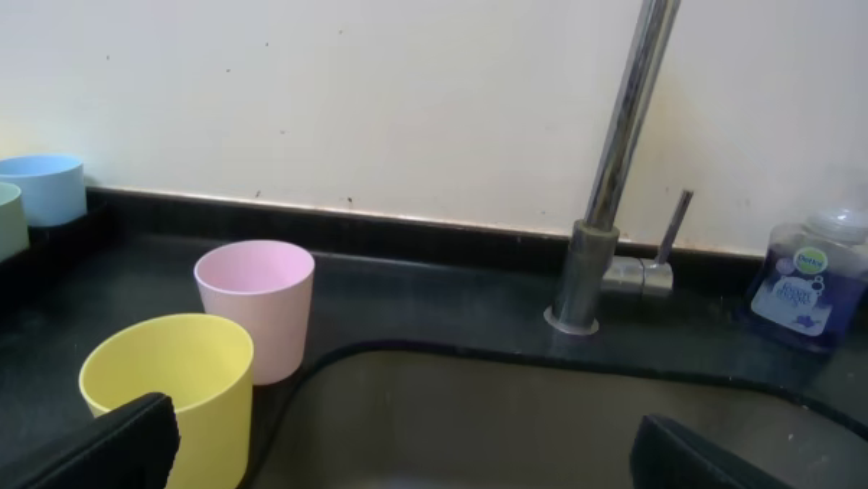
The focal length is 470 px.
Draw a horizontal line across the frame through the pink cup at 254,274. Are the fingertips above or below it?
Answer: below
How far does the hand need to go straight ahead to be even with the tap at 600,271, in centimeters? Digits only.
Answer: 26.1
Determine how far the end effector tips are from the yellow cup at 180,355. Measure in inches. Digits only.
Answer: 8.0
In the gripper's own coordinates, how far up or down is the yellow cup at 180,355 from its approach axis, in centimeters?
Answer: down by 9.4
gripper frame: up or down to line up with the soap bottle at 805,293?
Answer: down
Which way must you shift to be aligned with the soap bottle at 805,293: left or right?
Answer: right
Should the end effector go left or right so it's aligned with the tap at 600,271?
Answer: right
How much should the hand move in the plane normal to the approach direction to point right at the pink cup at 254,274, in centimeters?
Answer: left by 11.3, down by 9.5
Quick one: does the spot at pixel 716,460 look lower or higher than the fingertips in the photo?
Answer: lower
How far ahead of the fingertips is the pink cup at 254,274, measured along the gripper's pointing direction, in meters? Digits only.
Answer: 0.221
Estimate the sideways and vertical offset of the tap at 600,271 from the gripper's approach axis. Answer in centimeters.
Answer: right by 15.3, down by 11.2
